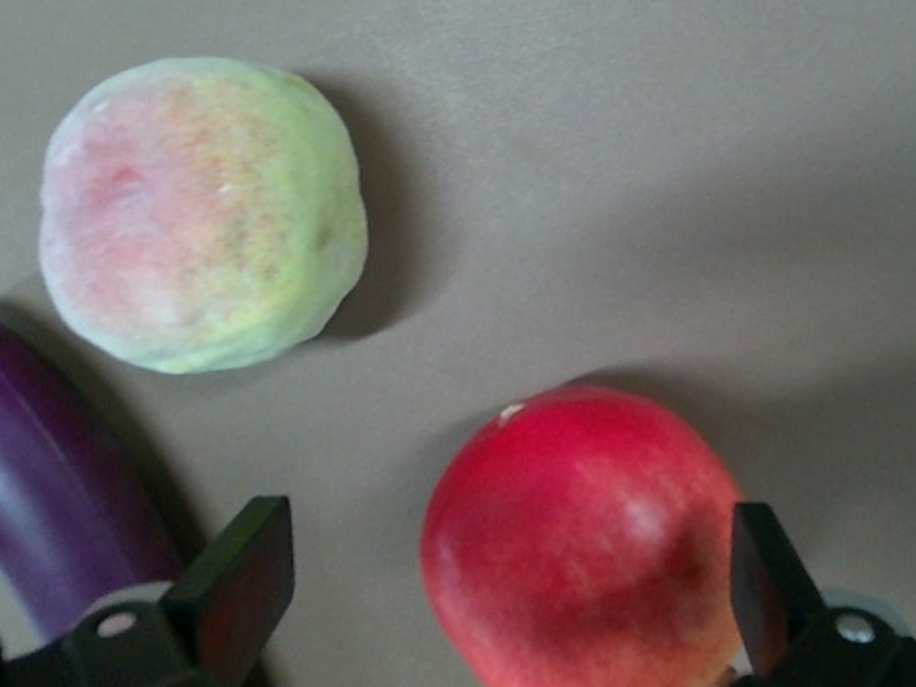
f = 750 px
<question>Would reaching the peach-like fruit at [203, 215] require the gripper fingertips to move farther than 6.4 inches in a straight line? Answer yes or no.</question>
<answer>no</answer>
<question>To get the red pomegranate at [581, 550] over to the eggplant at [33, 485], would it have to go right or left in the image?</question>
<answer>left</answer>
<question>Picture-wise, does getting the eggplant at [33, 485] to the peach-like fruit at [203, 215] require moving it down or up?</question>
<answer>up</answer>
